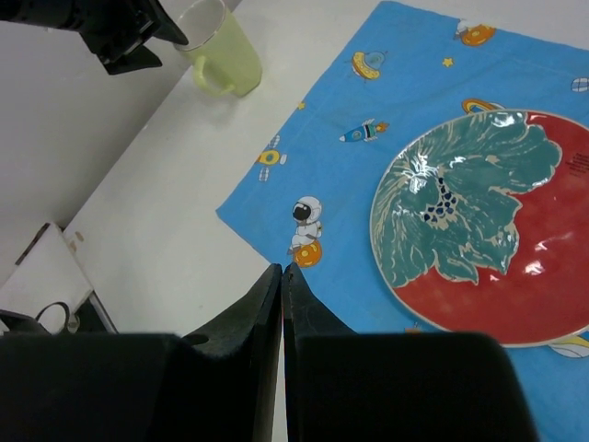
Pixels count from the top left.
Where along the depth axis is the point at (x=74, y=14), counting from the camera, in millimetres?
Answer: 329 millimetres
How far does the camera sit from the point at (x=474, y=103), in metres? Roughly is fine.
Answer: 0.38 metres
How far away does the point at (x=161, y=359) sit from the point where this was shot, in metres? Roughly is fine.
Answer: 0.03 metres
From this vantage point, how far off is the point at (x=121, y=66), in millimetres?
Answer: 420 millimetres
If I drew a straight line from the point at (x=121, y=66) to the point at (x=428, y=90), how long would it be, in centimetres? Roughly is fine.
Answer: 35 centimetres
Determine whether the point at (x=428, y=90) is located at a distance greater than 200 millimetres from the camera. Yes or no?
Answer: Yes
